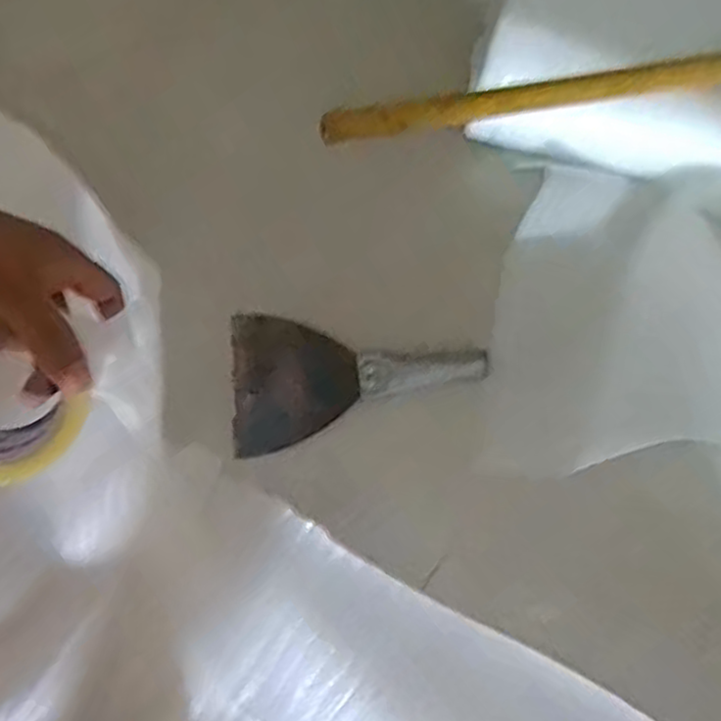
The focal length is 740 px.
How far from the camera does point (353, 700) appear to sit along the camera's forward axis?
48.8 cm

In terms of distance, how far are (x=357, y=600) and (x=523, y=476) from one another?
17.9 centimetres

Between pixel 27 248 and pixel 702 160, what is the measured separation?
1.650 ft

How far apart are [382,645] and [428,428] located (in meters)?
0.179

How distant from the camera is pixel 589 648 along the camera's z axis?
0.571 metres

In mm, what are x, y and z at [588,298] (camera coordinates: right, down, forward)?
(193, -53, 630)

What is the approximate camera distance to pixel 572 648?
57.0 cm

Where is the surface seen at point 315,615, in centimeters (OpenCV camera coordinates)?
(-2.9, 16.4, 47.8)

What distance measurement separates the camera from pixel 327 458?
1.972ft

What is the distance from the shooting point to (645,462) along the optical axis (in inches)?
22.29

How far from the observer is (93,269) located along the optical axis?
0.442 meters

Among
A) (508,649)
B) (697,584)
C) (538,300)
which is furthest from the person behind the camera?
(538,300)

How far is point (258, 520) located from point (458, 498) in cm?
18.1

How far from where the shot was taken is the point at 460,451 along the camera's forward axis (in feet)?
1.955

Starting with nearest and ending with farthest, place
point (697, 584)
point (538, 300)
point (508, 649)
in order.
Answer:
point (508, 649)
point (697, 584)
point (538, 300)

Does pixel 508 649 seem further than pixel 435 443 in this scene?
No

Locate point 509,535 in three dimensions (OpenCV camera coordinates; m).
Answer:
(0.118, 0.138, 0.585)

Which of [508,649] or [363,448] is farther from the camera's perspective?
[363,448]

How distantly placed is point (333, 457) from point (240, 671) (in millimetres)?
177

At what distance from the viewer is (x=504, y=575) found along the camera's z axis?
1.913ft

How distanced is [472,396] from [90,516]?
1.006 ft

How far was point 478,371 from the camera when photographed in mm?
604
